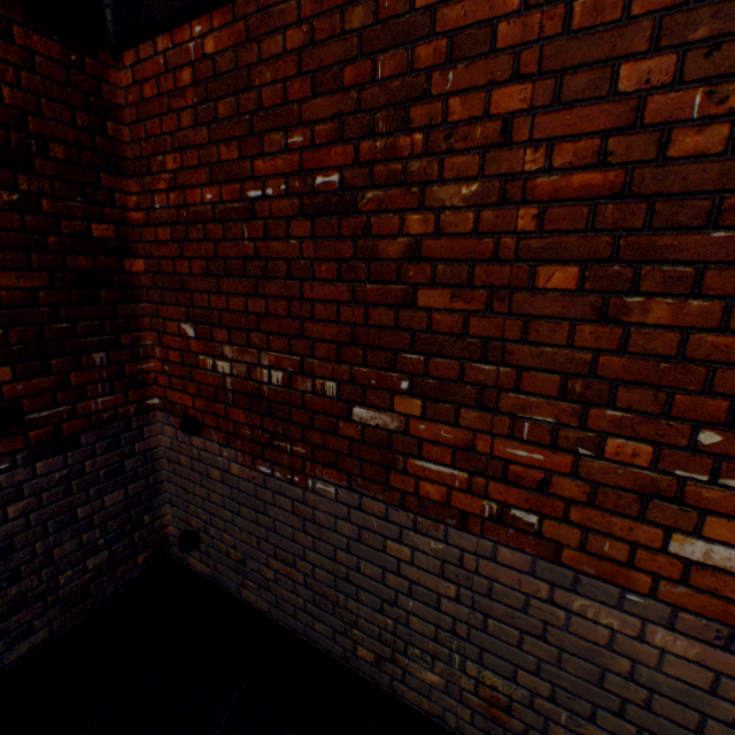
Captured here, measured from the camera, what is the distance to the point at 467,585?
1.73 m

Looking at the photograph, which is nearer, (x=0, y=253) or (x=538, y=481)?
(x=538, y=481)

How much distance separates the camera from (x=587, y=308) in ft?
4.20

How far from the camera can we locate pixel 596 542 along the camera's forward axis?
55.7 inches

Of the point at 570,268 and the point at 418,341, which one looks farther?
the point at 418,341

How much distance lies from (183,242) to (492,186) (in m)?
1.83

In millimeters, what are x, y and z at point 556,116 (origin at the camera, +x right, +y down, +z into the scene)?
(627, -832, 1219)

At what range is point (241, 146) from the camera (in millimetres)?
1887

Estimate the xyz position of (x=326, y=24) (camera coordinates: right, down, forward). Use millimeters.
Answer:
(-171, -1439, 1543)

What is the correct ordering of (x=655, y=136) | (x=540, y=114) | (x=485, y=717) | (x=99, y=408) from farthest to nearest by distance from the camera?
(x=99, y=408), (x=485, y=717), (x=540, y=114), (x=655, y=136)

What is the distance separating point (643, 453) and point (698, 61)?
3.89ft

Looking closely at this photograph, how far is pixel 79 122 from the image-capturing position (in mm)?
2094

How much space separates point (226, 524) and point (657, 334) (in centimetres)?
268

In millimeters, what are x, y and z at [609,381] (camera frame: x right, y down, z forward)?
(849, 50, 1291)

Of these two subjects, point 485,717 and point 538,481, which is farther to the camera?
point 485,717

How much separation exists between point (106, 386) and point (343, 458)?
66.9 inches

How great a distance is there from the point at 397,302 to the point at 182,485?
7.43 feet

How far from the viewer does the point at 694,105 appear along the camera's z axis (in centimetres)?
106

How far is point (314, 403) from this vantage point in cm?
198

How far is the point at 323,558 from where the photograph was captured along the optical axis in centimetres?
218

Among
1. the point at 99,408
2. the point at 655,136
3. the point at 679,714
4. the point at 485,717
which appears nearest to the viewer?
the point at 655,136

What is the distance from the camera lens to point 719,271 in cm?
110

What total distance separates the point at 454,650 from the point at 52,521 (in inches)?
96.8
